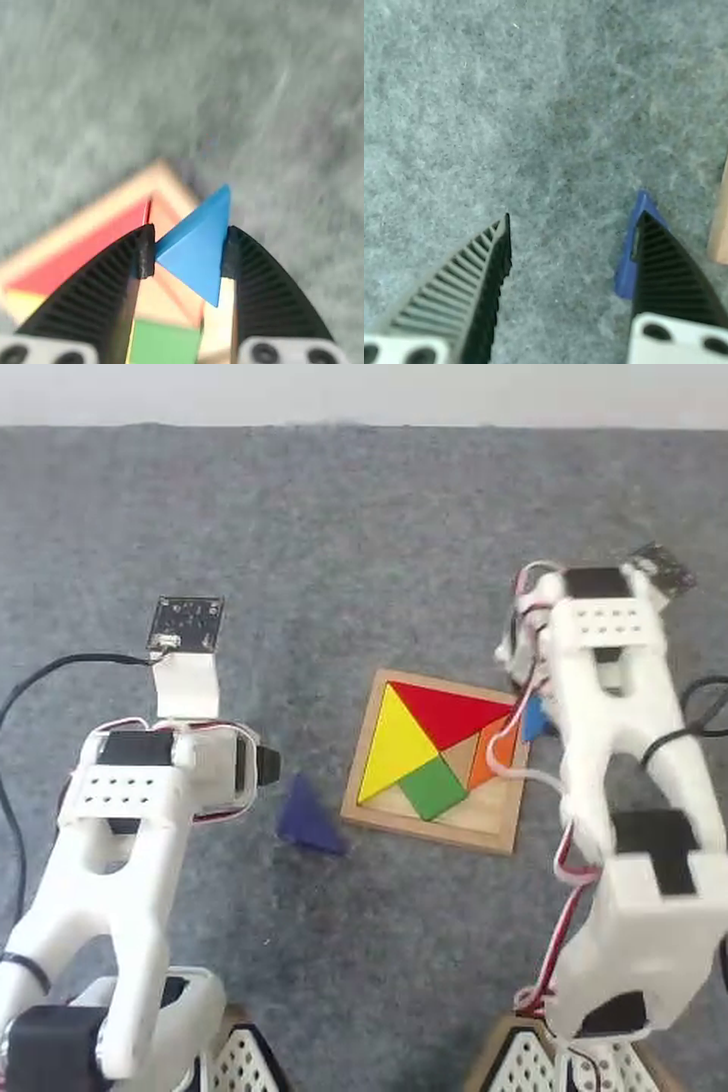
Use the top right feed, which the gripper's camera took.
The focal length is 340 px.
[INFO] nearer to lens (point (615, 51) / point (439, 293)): point (439, 293)
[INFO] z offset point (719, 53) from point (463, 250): 38 mm
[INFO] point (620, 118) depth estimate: 144 mm
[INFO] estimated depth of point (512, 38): 137 mm
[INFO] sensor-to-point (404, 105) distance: 139 mm
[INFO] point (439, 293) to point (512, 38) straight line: 100 mm
